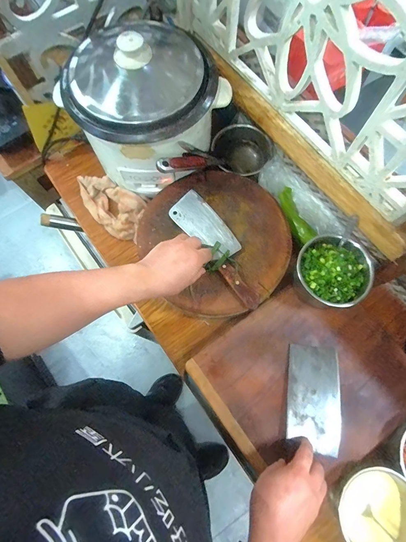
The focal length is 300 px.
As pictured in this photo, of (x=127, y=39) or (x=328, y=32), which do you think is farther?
(x=127, y=39)

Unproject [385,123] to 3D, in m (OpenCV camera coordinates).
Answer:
(0.249, -0.202, 0.414)

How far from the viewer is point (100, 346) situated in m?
1.351

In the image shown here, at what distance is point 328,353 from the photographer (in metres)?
0.567

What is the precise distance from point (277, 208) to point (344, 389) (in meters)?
0.361

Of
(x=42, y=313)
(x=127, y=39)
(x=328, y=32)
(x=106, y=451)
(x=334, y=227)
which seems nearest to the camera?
(x=106, y=451)

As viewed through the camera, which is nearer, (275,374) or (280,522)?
(280,522)

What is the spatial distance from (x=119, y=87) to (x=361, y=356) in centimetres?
66.1

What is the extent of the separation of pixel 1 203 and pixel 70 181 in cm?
110.1

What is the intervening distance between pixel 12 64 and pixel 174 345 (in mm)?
601

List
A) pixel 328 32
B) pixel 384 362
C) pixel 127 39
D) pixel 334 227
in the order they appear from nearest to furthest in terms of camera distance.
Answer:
pixel 328 32
pixel 127 39
pixel 384 362
pixel 334 227

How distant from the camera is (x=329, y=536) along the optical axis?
518mm

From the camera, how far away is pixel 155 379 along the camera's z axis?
130.4cm

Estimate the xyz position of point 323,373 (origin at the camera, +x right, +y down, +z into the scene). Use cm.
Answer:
(22.0, 18.8, 55.5)

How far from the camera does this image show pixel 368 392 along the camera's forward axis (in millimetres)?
550

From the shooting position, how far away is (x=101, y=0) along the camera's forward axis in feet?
1.762

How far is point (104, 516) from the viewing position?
0.210 meters

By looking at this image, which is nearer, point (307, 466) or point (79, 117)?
point (307, 466)

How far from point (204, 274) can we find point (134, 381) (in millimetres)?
926

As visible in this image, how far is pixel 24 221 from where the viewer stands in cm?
154.6

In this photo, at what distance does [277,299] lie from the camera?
602 millimetres

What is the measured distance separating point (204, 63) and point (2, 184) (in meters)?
1.447

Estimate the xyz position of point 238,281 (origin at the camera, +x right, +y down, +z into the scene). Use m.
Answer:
(0.064, 0.020, 0.550)
